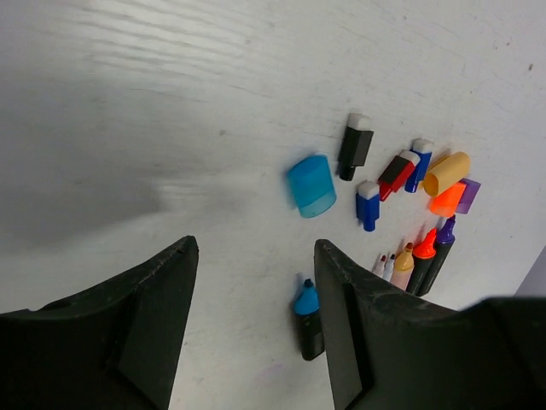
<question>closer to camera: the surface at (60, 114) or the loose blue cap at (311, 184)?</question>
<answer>the surface at (60, 114)</answer>
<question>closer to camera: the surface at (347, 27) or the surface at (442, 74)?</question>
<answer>the surface at (347, 27)</answer>
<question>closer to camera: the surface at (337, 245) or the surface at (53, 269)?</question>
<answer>the surface at (53, 269)</answer>
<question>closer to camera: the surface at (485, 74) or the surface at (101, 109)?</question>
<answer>the surface at (101, 109)</answer>
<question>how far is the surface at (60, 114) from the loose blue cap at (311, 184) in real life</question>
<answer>126 mm</answer>
